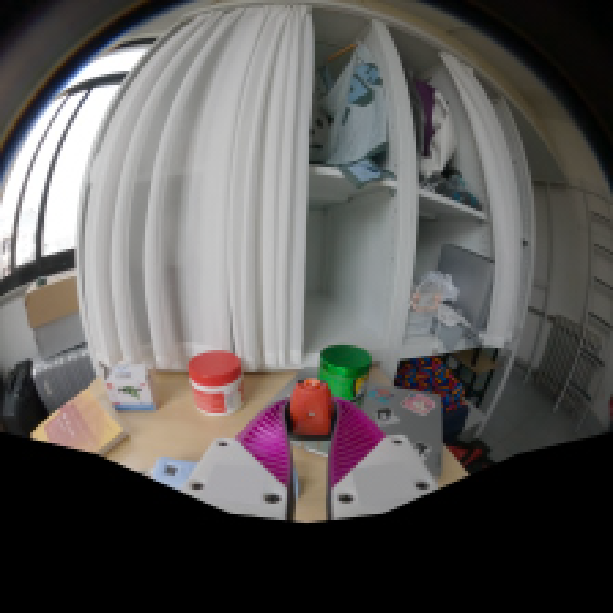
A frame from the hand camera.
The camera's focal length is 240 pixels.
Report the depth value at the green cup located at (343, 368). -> approximately 36.5 centimetres
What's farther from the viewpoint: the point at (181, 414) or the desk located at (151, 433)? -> the point at (181, 414)
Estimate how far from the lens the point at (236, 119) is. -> approximately 32.8 centimetres
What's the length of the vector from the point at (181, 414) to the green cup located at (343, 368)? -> approximately 29.5 centimetres
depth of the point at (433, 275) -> approximately 64.9 centimetres
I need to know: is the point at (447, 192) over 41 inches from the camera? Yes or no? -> no
